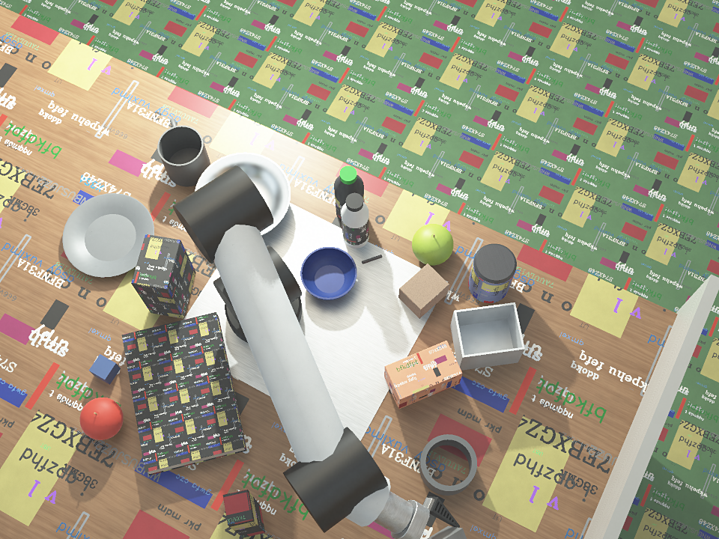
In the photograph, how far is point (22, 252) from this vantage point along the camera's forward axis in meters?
1.776

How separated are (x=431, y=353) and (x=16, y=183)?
86.3 cm

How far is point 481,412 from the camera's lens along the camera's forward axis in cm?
165.4

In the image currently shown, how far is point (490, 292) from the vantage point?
1670 mm

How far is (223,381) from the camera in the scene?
1.648 metres

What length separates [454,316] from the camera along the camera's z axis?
1.641 metres

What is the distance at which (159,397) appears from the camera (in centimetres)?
163.9

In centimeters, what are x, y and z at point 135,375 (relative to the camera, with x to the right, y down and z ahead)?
(-38.7, 18.4, 165.4)

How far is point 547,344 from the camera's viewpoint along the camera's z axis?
169.8 centimetres

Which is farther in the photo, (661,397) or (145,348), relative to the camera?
(145,348)

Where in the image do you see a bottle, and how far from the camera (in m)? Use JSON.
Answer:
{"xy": [355, 221], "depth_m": 1.665}

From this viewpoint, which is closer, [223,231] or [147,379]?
[223,231]

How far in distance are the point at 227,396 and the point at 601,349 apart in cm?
66.2

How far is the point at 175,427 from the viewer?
1.620 m

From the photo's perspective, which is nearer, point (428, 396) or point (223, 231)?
point (223, 231)

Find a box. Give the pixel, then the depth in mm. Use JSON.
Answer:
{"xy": [164, 276], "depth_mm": 1590}

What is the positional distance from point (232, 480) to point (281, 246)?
435 millimetres

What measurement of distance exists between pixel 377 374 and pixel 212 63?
1.474m

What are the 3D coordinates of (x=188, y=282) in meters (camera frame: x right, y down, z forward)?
(-0.307, 0.024, 1.713)
